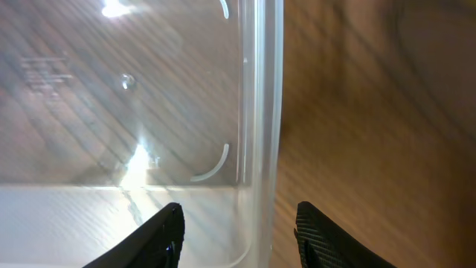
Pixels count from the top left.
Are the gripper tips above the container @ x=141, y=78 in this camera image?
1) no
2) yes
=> 1)
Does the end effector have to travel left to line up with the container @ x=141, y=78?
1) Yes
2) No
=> 1)
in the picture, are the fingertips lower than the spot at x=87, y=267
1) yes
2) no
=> 2)
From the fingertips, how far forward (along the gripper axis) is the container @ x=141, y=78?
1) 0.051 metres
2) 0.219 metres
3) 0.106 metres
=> 3)
